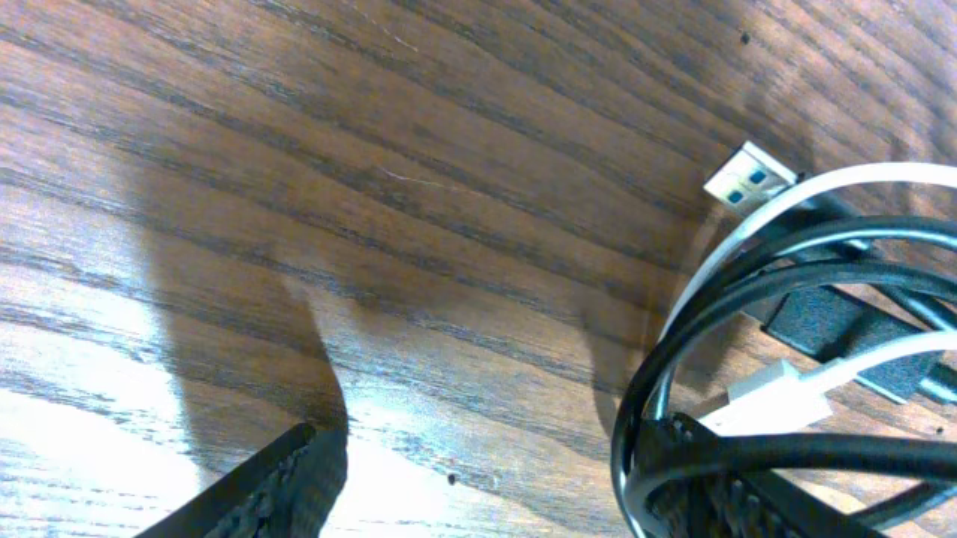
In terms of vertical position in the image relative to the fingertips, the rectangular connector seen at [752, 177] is further up.
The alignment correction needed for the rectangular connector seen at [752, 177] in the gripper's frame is 2 inches right and 2 inches up.
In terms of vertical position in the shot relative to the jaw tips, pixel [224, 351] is further up.
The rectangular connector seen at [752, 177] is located 3 inches from the end effector's fingertips.
